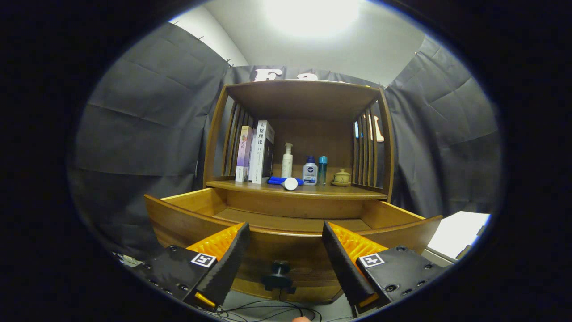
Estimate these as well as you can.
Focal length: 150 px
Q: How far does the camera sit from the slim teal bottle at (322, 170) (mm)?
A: 612 mm.
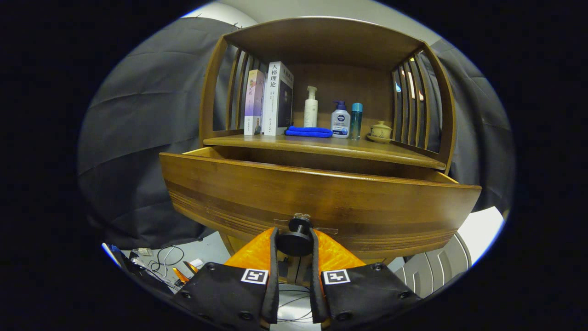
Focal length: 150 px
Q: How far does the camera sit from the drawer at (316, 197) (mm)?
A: 140 mm.
